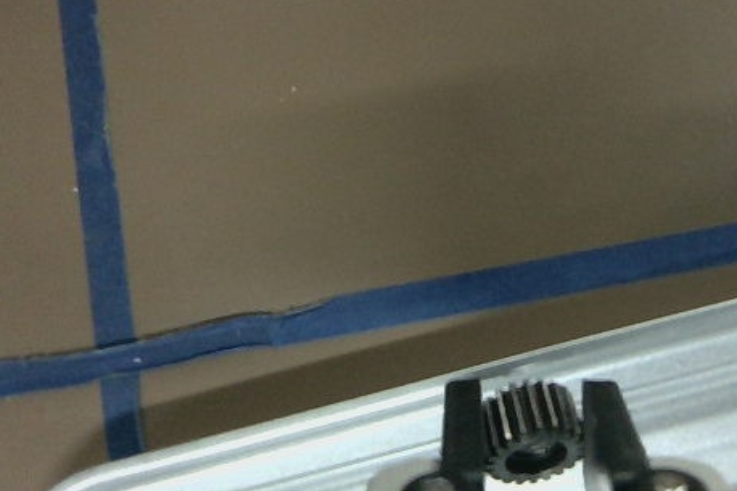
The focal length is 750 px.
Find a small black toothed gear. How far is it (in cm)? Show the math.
Location: (535, 438)
Opposite edges: (530, 382), (536, 480)
Apparent span = sqrt((536 - 530)^2 + (480 - 382)^2) = 98 px
True span: about 1.9 cm
Distance from the camera = focal length * true span / apparent span = 750 * 1.9 / 98 = 14.5 cm
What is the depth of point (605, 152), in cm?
19.4
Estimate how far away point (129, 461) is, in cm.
17.2
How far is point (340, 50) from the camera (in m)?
0.199
